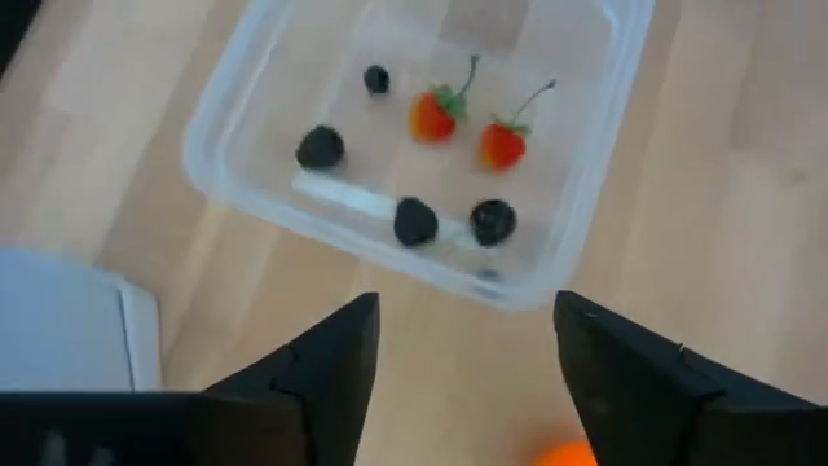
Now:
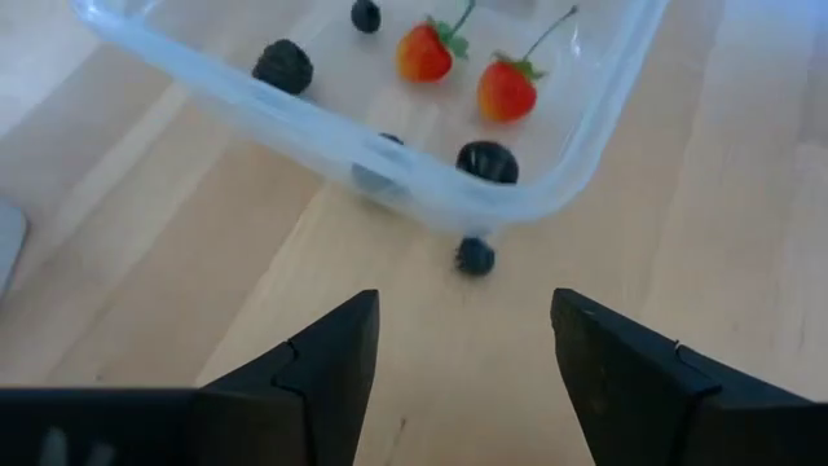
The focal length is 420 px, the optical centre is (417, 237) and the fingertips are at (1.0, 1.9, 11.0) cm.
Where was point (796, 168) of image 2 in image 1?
[729, 177]
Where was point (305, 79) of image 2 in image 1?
[339, 154]
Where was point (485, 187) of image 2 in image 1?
[491, 288]
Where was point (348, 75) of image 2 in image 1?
[369, 136]
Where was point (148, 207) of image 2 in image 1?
[239, 274]
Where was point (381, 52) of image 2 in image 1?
[391, 108]
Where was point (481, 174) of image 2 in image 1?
[489, 227]
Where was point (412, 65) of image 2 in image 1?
[422, 131]
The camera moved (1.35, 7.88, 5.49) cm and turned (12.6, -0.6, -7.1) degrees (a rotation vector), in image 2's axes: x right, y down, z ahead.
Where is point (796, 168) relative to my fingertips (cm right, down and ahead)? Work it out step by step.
Match in image 1: (729, 177)
Lens distortion: small
Corrected for the turn = (729, 177) rotated by (-12.6, 0.6, 7.1) degrees = (736, 309)
Shift in y = 309 - 168 = 141 px
Pixels from centre = 309 - 237 = 72 px
Depth = (focal length * move down - pixels from centre * move ahead) / shift = (420 * 7.88 - 72 * 5.49) / 141 = (3309.6 - 395.28) / 141 = 2914.32 / 141 = 20.7 cm
Right of the camera: about 18.9 cm
Down from the camera: about -3.4 cm
Offset = (right, down, depth) - fingertips = (18.9, -3.4, 20.7) - (1.0, 1.9, 11.0) = (17.9, -5.3, 9.7) cm
Would the fingertips close on that exact spot? no
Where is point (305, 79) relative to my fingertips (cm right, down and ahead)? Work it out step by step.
Match in image 1: (339, 154)
Lens distortion: small
Corrected for the turn = (339, 154) rotated by (-12.6, 0.6, 7.1) degrees = (350, 239)
Shift in y = 239 - 79 = 160 px
Pixels from centre = 239 - 237 = 2 px
Depth = (focal length * move down - pixels from centre * move ahead) / shift = (420 * 7.88 - 2 * 5.49) / 160 = (3309.6 - 10.98) / 160 = 3298.62 / 160 = 20.6 cm
Right of the camera = (x - centre x) * depth / focal length = (305 - 417) * 20.6 / 420 = -5.5 cm
Down from the camera = (y - centre y) * depth / focal length = (79 - 237) * 20.6 / 420 = -7.7 cm
Offset = (right, down, depth) - fingertips = (-5.5, -7.7, 20.6) - (1.0, 1.9, 11.0) = (-6.5, -9.6, 9.6) cm
Would the fingertips close on that exact spot? no
